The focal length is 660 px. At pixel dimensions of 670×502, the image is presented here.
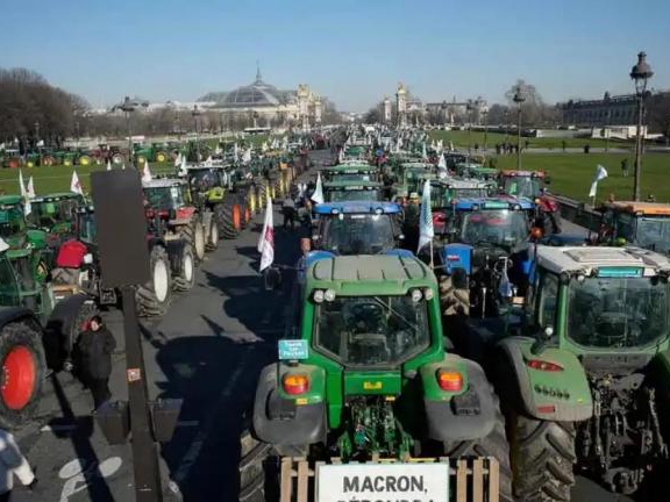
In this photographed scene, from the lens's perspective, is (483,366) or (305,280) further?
(483,366)

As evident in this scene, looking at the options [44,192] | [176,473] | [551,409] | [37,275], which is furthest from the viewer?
[44,192]

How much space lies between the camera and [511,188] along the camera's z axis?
21.8m

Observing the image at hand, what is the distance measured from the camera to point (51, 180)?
141 feet

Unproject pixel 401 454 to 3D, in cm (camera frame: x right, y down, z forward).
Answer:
(49, 151, 491)

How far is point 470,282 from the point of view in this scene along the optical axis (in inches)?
447

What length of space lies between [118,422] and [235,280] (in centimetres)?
1156

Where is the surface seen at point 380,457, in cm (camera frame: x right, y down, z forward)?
(35, 158, 507)

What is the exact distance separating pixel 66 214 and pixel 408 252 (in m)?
11.8

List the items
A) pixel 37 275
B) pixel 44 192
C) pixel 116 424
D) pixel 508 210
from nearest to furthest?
pixel 116 424
pixel 37 275
pixel 508 210
pixel 44 192

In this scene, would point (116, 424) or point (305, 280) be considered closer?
point (116, 424)

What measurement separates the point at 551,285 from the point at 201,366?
228 inches

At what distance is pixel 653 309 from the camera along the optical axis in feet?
19.7

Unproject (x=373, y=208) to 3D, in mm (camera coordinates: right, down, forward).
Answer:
(700, -766, 11931)

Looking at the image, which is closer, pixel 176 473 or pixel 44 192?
pixel 176 473

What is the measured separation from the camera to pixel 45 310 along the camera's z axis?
974 centimetres

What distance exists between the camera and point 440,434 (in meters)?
4.98

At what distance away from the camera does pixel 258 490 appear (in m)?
5.05

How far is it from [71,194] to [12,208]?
17.2 feet

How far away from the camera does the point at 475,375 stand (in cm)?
563

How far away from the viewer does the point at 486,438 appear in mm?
5158

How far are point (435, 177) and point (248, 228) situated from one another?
23.2 feet

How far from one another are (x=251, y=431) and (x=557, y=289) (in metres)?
3.05
